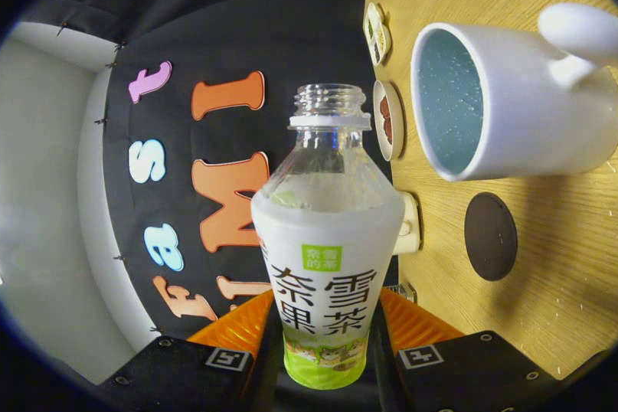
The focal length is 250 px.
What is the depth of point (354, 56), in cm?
73.7
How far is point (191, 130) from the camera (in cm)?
80.2
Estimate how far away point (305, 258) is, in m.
0.079
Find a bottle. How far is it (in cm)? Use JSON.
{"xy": [328, 205], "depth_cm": 7.8}
